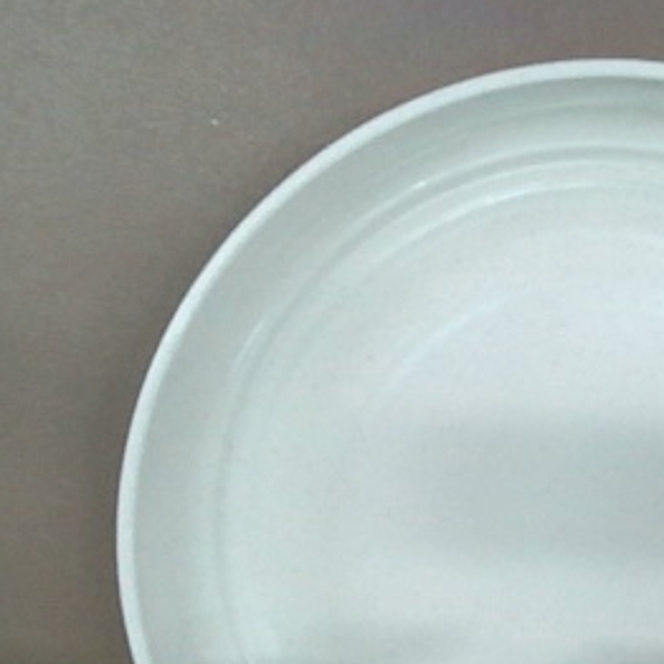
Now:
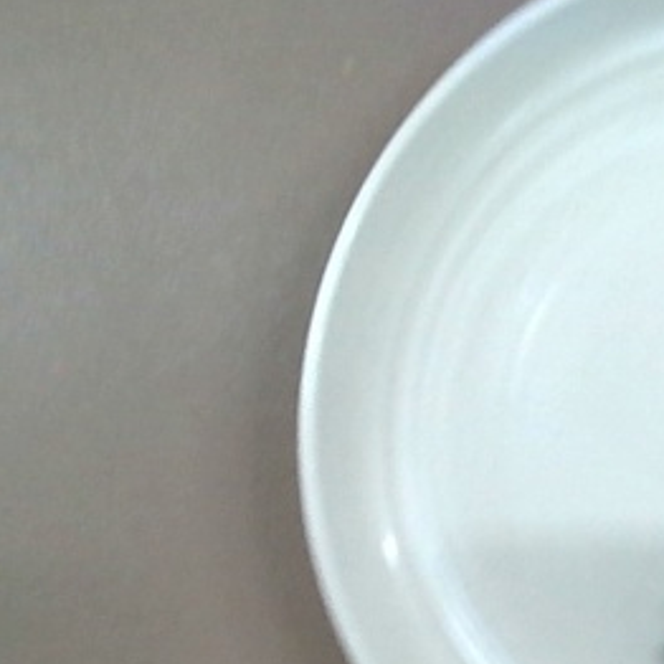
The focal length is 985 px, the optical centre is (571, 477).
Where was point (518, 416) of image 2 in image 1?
[352, 488]
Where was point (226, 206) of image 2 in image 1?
[83, 243]
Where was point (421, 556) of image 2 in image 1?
[241, 610]
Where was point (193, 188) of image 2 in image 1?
[51, 221]
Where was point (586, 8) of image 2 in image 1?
[451, 112]
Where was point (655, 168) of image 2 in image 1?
[514, 266]
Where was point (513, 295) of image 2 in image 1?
[358, 373]
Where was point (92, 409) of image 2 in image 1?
out of view
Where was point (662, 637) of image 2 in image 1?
out of view
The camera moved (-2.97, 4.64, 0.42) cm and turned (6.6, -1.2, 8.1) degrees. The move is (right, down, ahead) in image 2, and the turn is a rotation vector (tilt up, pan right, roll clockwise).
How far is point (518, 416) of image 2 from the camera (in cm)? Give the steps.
Match in image 1: (352, 488)
Lens distortion: small
With the camera's turn undone = (352, 488) rotated by (-6.6, 1.2, -8.1) degrees = (383, 631)
Shift in y = 631 - 416 = 215 px
Pixels from centre = 631 - 477 = 154 px
Depth = (focal length * move down - pixels from centre * move ahead) / shift = (985 * 4.64 - 154 * 0.42) / 215 = (4570.4 - 64.68) / 215 = 4505.72 / 215 = 21.0 cm
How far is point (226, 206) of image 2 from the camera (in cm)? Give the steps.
Match in image 1: (83, 243)
Lens distortion: small
With the camera's turn undone = (83, 243) rotated by (-6.6, 1.2, -8.1) degrees = (97, 429)
Shift in y = 429 - 206 = 223 px
Pixels from centre = 429 - 477 = -48 px
Depth = (focal length * move down - pixels from centre * move ahead) / shift = (985 * 4.64 - (-48) * 0.42) / 223 = (4570.4 - (-20.16)) / 223 = 4590.56 / 223 = 20.6 cm
